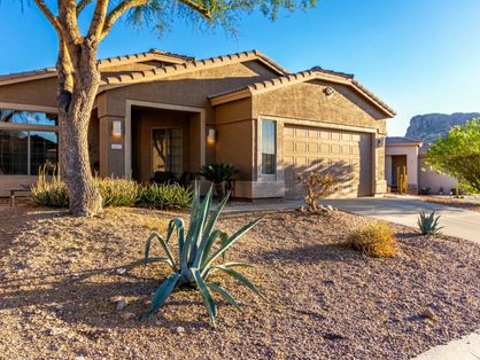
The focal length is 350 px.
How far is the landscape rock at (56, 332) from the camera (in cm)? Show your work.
Edges: (47, 330), (68, 330)
Real span ≈ 16.8 cm
Span in the image = 68 - 47 = 21 px
Depth = focal length × real span / span in the image = 350 × 16.8 / 21 = 280.0 cm
